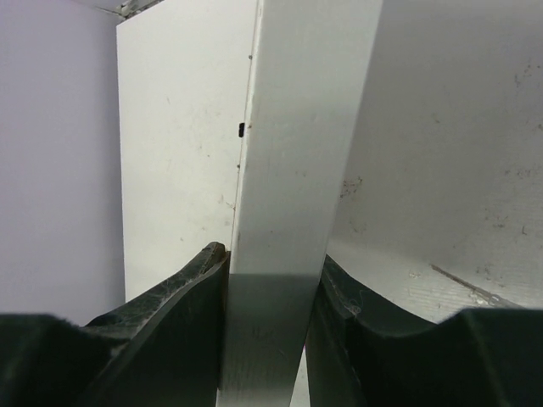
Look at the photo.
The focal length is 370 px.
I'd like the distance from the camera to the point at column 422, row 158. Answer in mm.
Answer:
around 408 millimeters
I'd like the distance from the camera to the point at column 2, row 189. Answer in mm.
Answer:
around 699 millimeters
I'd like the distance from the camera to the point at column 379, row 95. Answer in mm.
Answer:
around 435 millimeters
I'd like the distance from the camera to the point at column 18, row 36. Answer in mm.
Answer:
around 702 millimeters
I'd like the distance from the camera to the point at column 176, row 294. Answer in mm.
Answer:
around 86 millimeters
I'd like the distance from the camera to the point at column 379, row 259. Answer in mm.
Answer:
around 448 millimeters
